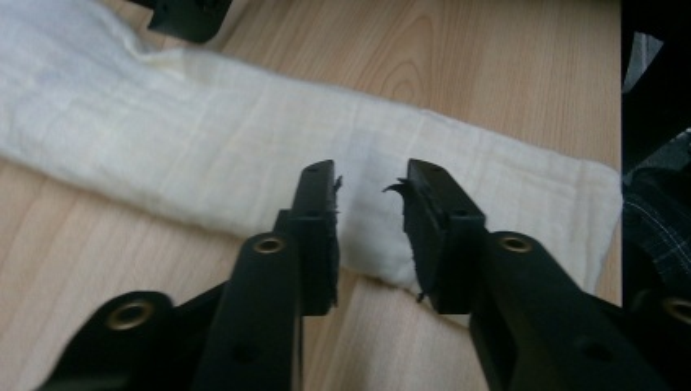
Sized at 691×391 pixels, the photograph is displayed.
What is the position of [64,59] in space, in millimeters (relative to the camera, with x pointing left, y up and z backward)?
(118, 57, -147)

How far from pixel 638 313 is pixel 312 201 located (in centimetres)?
6.5

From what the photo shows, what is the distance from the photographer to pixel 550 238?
0.154m

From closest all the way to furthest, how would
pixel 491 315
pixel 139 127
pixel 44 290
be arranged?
1. pixel 491 315
2. pixel 44 290
3. pixel 139 127

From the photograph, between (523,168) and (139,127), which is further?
(523,168)

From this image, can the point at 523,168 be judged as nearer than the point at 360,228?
No

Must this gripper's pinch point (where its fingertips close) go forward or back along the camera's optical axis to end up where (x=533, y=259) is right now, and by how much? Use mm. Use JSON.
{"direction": "back", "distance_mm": 43}

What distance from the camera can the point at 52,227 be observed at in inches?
5.06

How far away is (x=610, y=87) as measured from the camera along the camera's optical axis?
0.195m

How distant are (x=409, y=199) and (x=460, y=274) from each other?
28 mm

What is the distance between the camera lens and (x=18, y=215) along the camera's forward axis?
0.422 ft

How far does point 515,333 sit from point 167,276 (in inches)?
4.56

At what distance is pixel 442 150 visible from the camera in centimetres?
15.7

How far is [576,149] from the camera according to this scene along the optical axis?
6.88 inches

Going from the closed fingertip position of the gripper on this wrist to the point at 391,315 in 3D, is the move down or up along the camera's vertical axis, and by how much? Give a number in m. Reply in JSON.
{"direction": "down", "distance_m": 0.043}

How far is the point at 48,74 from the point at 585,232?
0.238 meters

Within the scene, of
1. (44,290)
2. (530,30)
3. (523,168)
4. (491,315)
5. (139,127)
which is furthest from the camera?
(530,30)

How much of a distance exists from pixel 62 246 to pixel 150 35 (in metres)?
0.104

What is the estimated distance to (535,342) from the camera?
2.04 inches

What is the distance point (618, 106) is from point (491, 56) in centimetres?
7.4

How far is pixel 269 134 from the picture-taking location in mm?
149

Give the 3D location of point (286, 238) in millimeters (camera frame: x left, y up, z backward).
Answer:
(12, -9, -72)

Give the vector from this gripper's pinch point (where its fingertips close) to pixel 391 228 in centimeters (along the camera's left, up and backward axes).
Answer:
(-0.8, -1.1, -2.5)

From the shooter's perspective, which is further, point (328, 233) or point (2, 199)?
point (2, 199)

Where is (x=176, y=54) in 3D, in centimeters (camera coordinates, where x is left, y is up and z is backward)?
(7.4, 6.2, -15.5)

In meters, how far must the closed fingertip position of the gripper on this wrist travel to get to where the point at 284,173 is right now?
0.047

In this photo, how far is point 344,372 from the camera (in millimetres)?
123
